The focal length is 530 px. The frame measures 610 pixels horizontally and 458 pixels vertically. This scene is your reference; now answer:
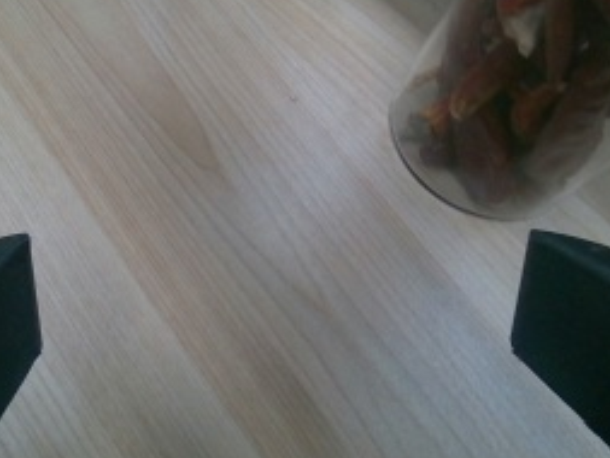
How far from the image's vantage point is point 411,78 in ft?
0.555

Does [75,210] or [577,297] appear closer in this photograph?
[577,297]

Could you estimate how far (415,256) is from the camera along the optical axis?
0.538ft

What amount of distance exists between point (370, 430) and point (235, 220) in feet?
0.223

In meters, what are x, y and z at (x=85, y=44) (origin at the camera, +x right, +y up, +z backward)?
(-0.075, 0.063, -0.168)

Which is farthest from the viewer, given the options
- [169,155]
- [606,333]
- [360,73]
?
[360,73]

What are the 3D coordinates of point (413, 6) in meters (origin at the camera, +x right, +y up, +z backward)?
(0.040, 0.085, -0.205)

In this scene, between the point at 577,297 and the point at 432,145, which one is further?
the point at 432,145

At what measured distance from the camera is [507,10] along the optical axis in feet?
0.405

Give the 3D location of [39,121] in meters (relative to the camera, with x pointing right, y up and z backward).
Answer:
(-0.083, 0.034, -0.153)

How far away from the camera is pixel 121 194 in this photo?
0.494ft

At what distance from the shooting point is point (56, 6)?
0.171m

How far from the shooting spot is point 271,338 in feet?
0.475

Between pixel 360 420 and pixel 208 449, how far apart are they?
0.040 metres

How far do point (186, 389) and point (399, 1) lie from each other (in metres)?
0.161

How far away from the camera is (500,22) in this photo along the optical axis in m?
0.126

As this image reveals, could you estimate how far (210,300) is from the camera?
0.476ft

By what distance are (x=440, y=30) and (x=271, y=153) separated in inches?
2.34

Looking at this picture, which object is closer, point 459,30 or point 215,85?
point 459,30

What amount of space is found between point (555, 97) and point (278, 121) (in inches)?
3.11

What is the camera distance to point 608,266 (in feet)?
0.270

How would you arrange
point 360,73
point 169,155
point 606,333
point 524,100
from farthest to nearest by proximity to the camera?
point 360,73, point 169,155, point 524,100, point 606,333
